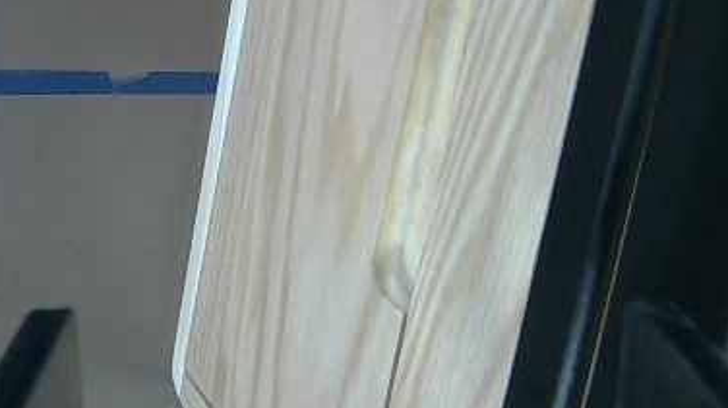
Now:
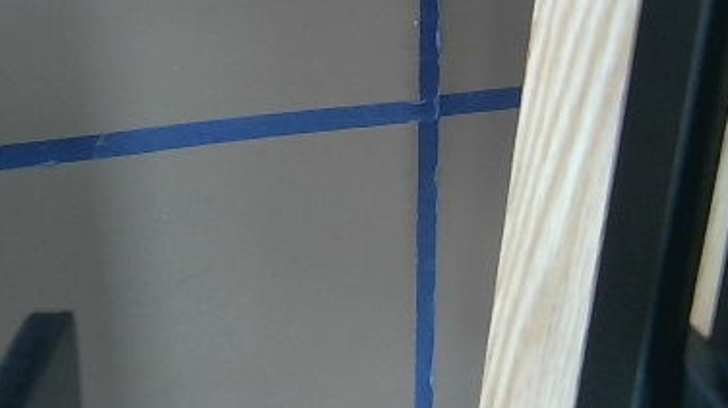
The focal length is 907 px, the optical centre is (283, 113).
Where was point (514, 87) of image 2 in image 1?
[72, 71]
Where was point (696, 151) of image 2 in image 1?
moved
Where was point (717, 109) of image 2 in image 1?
moved
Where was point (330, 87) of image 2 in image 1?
out of view
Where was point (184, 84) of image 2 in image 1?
out of view
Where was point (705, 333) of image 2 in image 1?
moved
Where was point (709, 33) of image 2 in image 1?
moved
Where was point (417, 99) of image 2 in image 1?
out of view
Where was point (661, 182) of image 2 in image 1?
moved
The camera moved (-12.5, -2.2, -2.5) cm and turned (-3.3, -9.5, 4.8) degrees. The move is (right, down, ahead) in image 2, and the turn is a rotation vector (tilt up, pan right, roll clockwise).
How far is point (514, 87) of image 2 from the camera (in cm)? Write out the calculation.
Match in image 1: (72, 71)
Lens distortion: small
With the camera's turn undone = (72, 71) rotated by (3.3, 9.5, -4.8) degrees = (221, 31)
Shift in x = 221 - 514 = -293 px
Pixels from centre = 221 - 283 = -62 px
Depth = (focal length * move right - pixels from centre * move ahead) / shift = (907 * (-12.5) - (-62) * (-2.5)) / (-293) = (-11337.5 - 155) / (-293) = -11492.5 / (-293) = 39.2 cm
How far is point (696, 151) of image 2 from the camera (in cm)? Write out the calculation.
Match in image 1: it moved, so can't triangulate
Estimated depth ≈ 11.8 cm
